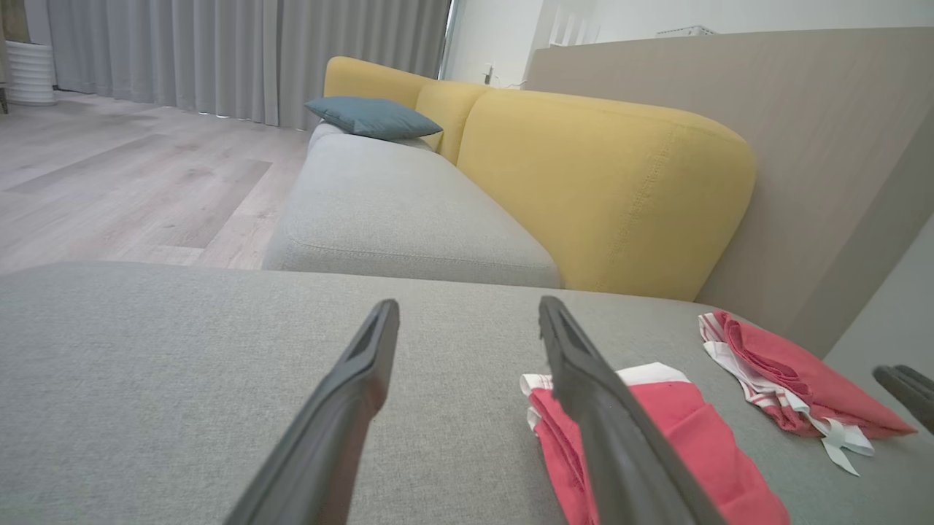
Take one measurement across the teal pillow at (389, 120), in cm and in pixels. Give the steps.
Actual size ~ 65.5 cm
Edge pixels: (305, 106), (441, 129)
Size in the image = sqrt((441 - 305)**2 + (129 - 106)**2) = 138 px
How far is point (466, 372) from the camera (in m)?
0.310
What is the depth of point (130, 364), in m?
0.245
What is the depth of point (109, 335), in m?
0.265
